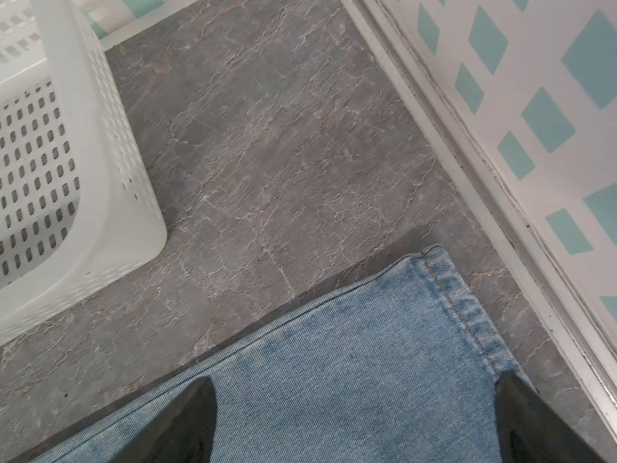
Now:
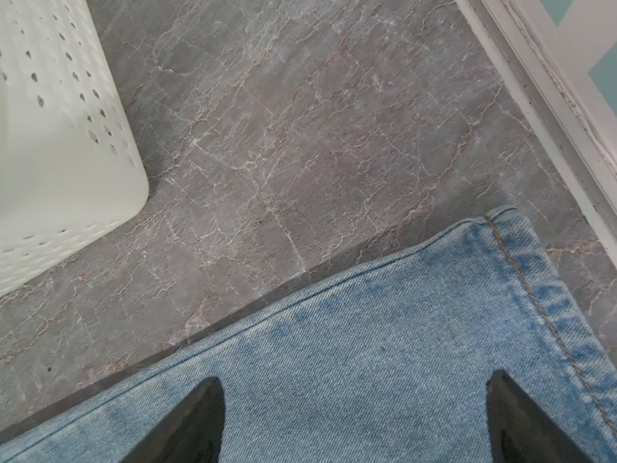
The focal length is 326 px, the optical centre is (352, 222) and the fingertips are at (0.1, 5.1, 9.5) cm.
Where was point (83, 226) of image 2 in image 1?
[120, 266]
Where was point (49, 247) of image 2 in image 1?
[90, 284]
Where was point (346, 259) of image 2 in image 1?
[326, 287]
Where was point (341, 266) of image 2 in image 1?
[322, 293]
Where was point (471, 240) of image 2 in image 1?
[411, 269]
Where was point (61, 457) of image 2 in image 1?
out of view
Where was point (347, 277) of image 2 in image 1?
[323, 301]
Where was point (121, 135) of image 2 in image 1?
[148, 192]
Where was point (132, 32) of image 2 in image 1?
[153, 111]
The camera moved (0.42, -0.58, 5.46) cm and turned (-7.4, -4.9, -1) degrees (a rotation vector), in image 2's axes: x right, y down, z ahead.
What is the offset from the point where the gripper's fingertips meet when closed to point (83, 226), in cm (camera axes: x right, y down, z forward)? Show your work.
Same point in image 1: (120, 266)
Lens distortion: small
Corrected for the turn = (120, 266) rotated by (7.4, 4.9, 1) degrees = (161, 219)
Shift in x = 161 - 83 = 78 px
Pixels from centre = 161 - 352 = -191 px
Depth = (focal length * move right - pixels from centre * move ahead) / shift = (326 * 0.42 - (-191) * 5.46) / 78 = (136.92 - (-1042.86)) / 78 = 1179.78 / 78 = 15.1 cm
Right of the camera = (x - centre x) * depth / focal length = (83 - 352) * 15.1 / 326 = -12.5 cm
Down from the camera = (y - centre y) * depth / focal length = (226 - 222) * 15.1 / 326 = 0.2 cm
Offset = (right, down, depth) - fingertips = (-12.5, 0.2, 15.1) - (0.1, 5.1, 9.5) = (-12.6, -4.9, 5.6) cm
Would closing now pinch that exact spot? no
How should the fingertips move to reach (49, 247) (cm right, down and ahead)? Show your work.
Same point in image 1: (90, 284)
Lens distortion: small
Corrected for the turn = (90, 284) rotated by (7.4, 4.9, 1) degrees = (136, 235)
Shift in x = 136 - 49 = 87 px
Pixels from centre = 136 - 352 = -216 px
Depth = (focal length * move right - pixels from centre * move ahead) / shift = (326 * 0.42 - (-216) * 5.46) / 87 = (136.92 - (-1179.36)) / 87 = 1316.28 / 87 = 15.1 cm
Right of the camera = (x - centre x) * depth / focal length = (49 - 352) * 15.1 / 326 = -14.0 cm
Down from the camera = (y - centre y) * depth / focal length = (247 - 222) * 15.1 / 326 = 1.2 cm
Offset = (right, down, depth) - fingertips = (-14.0, 1.2, 15.1) - (0.1, 5.1, 9.5) = (-14.1, -3.9, 5.6) cm
Would closing now pinch that exact spot? no
